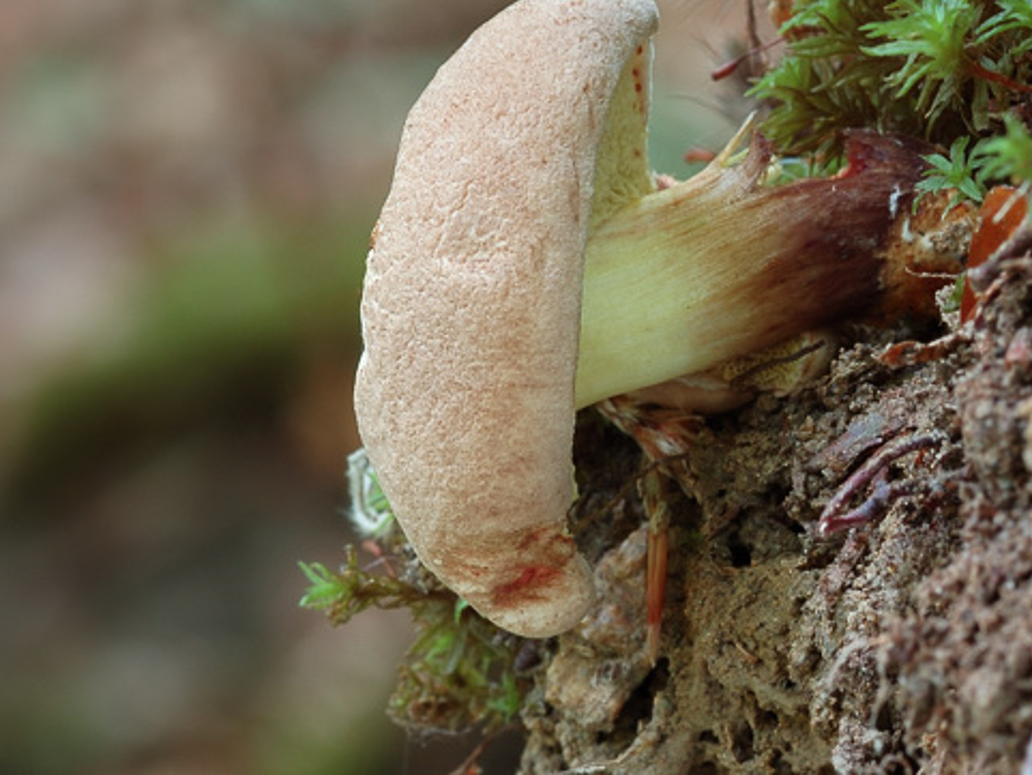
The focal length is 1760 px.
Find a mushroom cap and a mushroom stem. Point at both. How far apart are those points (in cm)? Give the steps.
Mushroom cap: pixel (503, 290), depth ~ 13.3 cm
Mushroom stem: pixel (739, 267), depth ~ 15.4 cm
Gap in the image plane ~ 2.0 cm
Depth gap = 15.4 - 13.3 = 2.1 cm
Total distance = sqrt(gap in the image plane**2 + depth gap**2) = sqrt(2.0**2 + 2.1**2) = 2.9 cm
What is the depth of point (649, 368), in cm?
15.1
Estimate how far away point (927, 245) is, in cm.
15.1
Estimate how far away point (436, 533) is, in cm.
13.7
